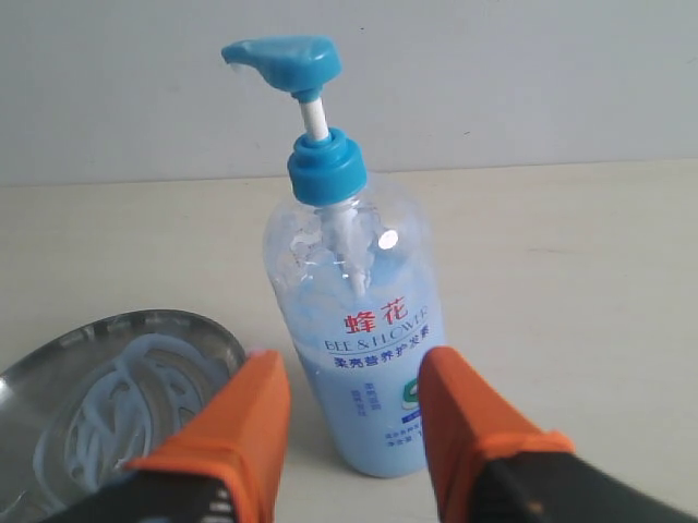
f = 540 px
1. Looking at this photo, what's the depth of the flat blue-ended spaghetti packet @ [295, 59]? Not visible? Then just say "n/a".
n/a
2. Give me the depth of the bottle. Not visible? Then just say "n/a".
25.3 cm
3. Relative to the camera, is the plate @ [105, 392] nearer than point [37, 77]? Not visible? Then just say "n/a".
yes
